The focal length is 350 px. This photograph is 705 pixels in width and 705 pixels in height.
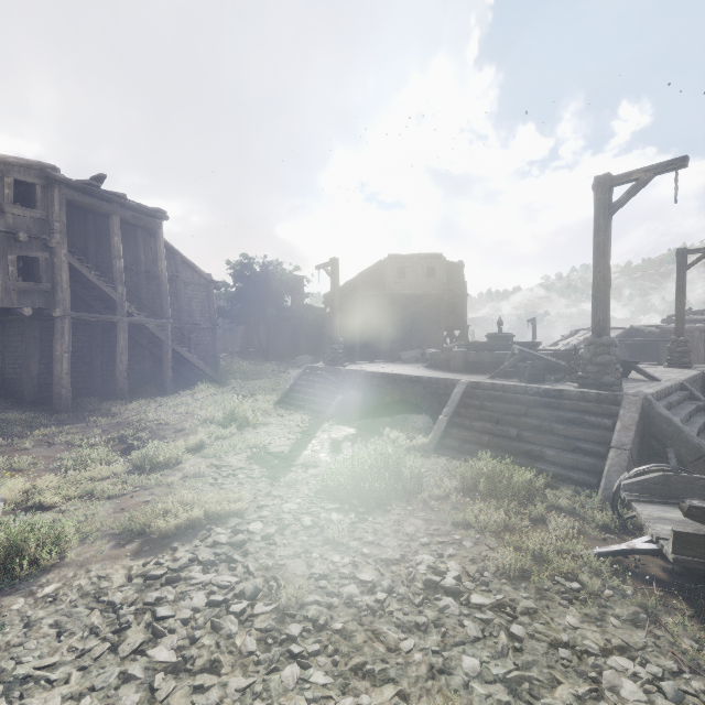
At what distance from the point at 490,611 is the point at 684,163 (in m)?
8.63

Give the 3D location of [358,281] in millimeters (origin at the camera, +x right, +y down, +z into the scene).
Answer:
(525, -6160, 30562)

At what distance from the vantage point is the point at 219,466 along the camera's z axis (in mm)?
7500

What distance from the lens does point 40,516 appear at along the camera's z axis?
5203 mm

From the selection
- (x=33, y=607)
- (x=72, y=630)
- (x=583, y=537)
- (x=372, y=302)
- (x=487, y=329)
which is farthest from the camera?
(x=487, y=329)

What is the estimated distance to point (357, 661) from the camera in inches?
117

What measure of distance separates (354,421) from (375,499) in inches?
229

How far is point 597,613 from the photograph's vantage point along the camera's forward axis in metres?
3.49

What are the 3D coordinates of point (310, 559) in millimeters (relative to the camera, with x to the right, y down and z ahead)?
(-527, 2568, 4383)

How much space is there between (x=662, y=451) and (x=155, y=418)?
13.9 meters

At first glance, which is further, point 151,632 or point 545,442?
point 545,442

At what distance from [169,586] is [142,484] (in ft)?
11.3

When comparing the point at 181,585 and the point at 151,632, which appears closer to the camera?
the point at 151,632

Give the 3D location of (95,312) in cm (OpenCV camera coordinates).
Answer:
(-1261, -197, 1728)

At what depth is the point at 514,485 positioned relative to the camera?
602 cm

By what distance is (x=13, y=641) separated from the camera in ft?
10.5

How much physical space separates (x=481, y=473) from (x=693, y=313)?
131 feet

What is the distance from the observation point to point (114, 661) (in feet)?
9.83

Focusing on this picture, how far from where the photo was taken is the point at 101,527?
5.17m

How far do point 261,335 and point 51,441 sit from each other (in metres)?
33.0

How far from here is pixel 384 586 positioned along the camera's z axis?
3830 mm

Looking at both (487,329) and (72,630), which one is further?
(487,329)

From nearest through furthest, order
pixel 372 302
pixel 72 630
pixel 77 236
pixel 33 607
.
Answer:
pixel 72 630 < pixel 33 607 < pixel 77 236 < pixel 372 302
